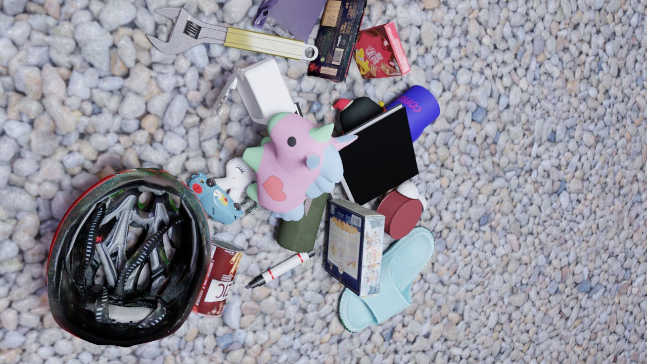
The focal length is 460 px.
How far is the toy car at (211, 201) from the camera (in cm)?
78.5
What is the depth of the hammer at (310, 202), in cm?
89.1
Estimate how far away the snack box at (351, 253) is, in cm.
84.7
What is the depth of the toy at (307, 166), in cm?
73.8
